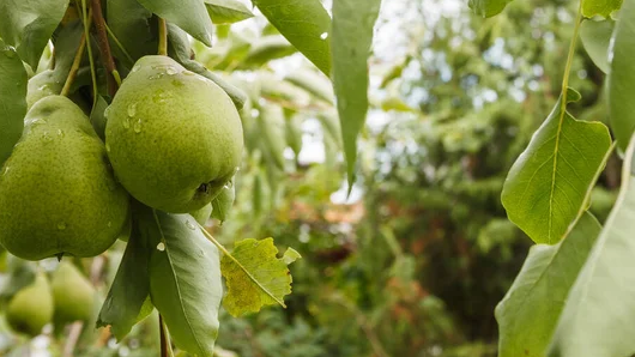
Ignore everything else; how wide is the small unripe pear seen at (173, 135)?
Roughly 6.8 centimeters

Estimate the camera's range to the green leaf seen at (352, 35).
Roughly 48.3 centimeters

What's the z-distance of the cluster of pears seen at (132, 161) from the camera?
Roughly 59.6 centimeters

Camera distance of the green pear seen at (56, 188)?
Roughly 60.2 centimeters

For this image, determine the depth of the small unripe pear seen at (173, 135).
Roughly 59.5 centimeters

